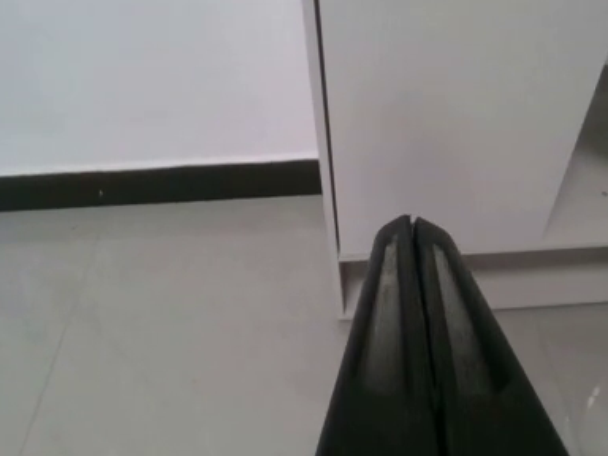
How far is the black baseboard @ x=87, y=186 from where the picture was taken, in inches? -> About 31.4 in.
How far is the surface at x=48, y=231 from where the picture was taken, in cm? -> About 80.5 cm.
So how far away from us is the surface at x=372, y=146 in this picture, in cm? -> About 45.3 cm.
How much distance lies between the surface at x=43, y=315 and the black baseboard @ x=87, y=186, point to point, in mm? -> About 197 mm.
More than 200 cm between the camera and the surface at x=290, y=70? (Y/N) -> N.
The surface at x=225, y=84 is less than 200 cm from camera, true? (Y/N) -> Y.
